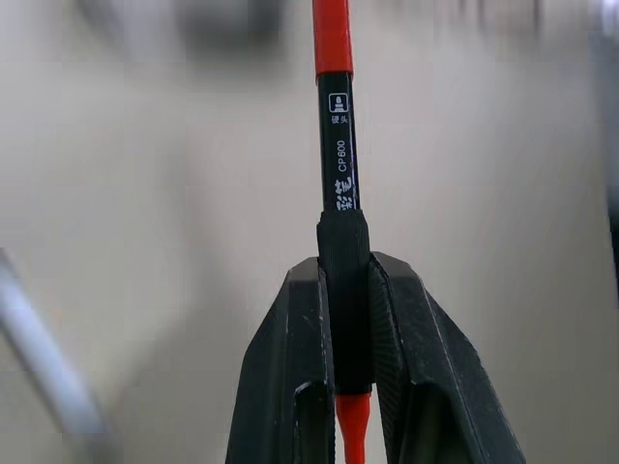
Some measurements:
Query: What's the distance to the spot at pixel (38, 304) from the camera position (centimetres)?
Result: about 12.6cm
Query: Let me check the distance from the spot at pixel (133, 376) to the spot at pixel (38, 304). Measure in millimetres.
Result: about 43mm
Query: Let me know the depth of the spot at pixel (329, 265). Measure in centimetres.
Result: about 9.0cm
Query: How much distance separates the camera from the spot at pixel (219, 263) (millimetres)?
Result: about 143mm
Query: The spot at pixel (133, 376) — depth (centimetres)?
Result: about 11.8cm
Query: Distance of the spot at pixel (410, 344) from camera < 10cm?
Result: yes
